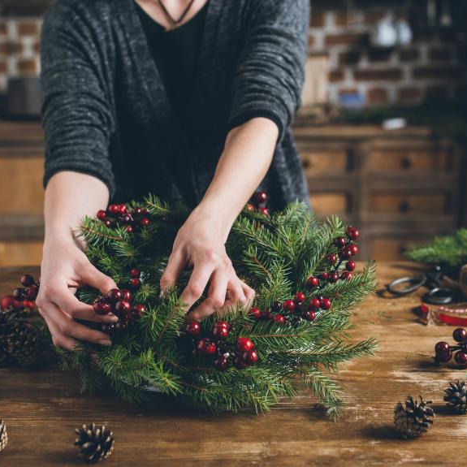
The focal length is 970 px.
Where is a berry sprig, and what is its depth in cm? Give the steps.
Location: (222, 346)
Endpoints: (184, 328), (257, 361)
Size in the image = √((257 − 184)² + (361 − 328)²) = 80 px
Physical size ≈ 9.2 cm
Depth = focal length × physical size ÷ size in the image = 970 × 9.2 ÷ 80 = 111.5 cm
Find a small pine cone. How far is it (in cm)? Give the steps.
Location: (412, 417)
Endpoints: (397, 430), (430, 401)
Size in the image = √((430 − 397)² + (430 − 401)²) = 44 px
Physical size ≈ 4.9 cm
Depth = focal length × physical size ÷ size in the image = 970 × 4.9 ÷ 44 = 108.0 cm
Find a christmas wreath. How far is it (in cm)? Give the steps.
Location: (234, 337)
Endpoints: (58, 352), (373, 288)
Size in the image = √((373 − 58)² + (352 − 288)²) = 321 px
Physical size ≈ 38.7 cm
Depth = focal length × physical size ÷ size in the image = 970 × 38.7 ÷ 321 = 116.9 cm
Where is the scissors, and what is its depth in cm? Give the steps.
Location: (423, 281)
Endpoints: (387, 284), (451, 291)
Size in the image = √((451 − 387)² + (291 − 284)²) = 64 px
Physical size ≈ 10.4 cm
Depth = focal length × physical size ÷ size in the image = 970 × 10.4 ÷ 64 = 157.6 cm
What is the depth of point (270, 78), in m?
1.598
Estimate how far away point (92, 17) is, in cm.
172.1
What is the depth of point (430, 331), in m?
1.364
